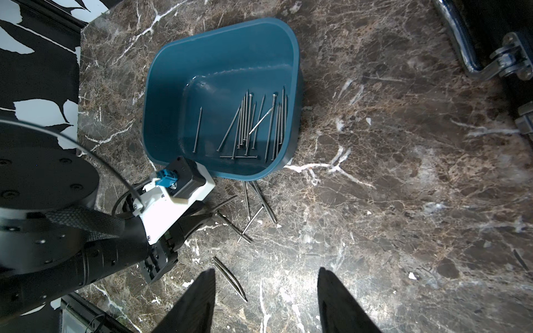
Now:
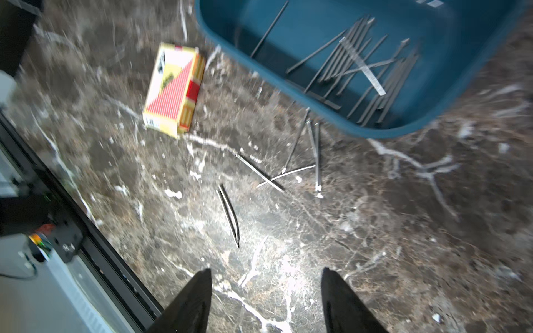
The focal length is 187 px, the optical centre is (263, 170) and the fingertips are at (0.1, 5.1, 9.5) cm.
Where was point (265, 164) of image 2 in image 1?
[235, 224]
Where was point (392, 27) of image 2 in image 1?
[264, 89]
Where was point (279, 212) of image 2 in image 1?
[260, 255]
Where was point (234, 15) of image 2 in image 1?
[174, 136]
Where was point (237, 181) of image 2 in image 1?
[224, 248]
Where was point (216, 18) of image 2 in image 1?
[160, 149]
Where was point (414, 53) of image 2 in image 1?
[283, 97]
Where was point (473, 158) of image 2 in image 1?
[356, 139]
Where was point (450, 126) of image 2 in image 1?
[330, 127]
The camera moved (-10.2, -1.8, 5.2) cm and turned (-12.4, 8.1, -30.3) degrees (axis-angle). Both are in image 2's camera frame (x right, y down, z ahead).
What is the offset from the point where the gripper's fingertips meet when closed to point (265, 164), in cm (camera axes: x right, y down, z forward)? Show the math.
Match in image 1: (235, 224)
Lens distortion: small
With the camera's turn undone = (235, 224) rotated by (12.4, -8.1, 30.3) degrees = (196, 157)
Parallax in x = 196 - 265 = -69 px
Pixels from centre = 196 - 263 = -67 px
Depth = (focal length * move right - pixels from centre * move ahead) / parallax = (187 * (-10.2) - (-67) * 5.2) / (-69) = (-1907.4 - (-348.4)) / (-69) = -1559 / (-69) = 22.6 cm
Right of the camera = (x - centre x) * depth / focal length = (265 - 263) * 22.6 / 187 = 0.2 cm
Down from the camera = (y - centre y) * depth / focal length = (164 - 170) * 22.6 / 187 = -0.7 cm
From the fingertips = (right, down, depth) - fingertips = (0.2, -0.7, 22.6) - (0.1, 5.1, 9.5) = (0.1, -5.8, 13.1) cm
Between the fingers? no
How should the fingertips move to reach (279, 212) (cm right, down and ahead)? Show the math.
Match in image 1: (260, 255)
Lens distortion: small
With the camera's turn undone = (260, 255) rotated by (12.4, -8.1, 30.3) degrees = (205, 194)
Parallax in x = 205 - 279 = -74 px
Pixels from centre = 205 - 263 = -58 px
Depth = (focal length * move right - pixels from centre * move ahead) / parallax = (187 * (-10.2) - (-58) * 5.2) / (-74) = (-1907.4 - (-301.6)) / (-74) = -1605.8 / (-74) = 21.7 cm
Right of the camera: about 1.8 cm
Down from the camera: about 4.5 cm
From the fingertips = (right, down, depth) - fingertips = (1.8, 4.5, 21.7) - (0.1, 5.1, 9.5) = (1.7, -0.6, 12.2) cm
Between the fingers? no
